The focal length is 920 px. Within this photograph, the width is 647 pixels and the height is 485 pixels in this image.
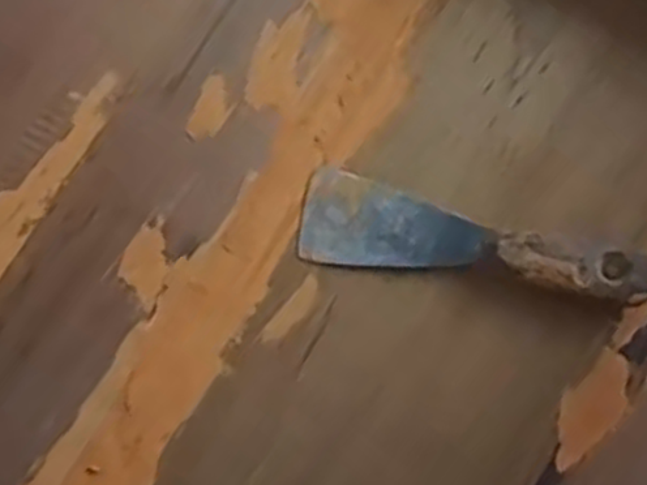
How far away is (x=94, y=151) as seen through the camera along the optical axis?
0.461 meters

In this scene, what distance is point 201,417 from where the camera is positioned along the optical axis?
0.440 m

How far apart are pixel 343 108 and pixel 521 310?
0.132 metres

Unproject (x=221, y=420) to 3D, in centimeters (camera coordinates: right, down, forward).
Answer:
(-4.9, 8.5, 44.0)

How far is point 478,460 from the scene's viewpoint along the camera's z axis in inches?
17.19

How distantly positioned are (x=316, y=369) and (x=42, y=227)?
0.152m

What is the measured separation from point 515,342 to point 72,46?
0.266m

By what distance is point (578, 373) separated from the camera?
44.0 centimetres

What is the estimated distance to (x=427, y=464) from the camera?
1.439 feet

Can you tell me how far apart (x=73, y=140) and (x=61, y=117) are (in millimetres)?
13

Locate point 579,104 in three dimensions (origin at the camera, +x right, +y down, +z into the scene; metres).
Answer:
(0.127, -0.068, 0.460)

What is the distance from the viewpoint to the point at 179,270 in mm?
449

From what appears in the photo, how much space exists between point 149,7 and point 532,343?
255 millimetres

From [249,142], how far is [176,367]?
0.382 feet

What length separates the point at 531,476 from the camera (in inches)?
17.07

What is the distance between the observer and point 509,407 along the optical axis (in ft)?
1.437

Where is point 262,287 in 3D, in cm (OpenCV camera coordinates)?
(-2.9, 2.2, 44.8)

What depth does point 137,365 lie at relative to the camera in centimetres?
44.4
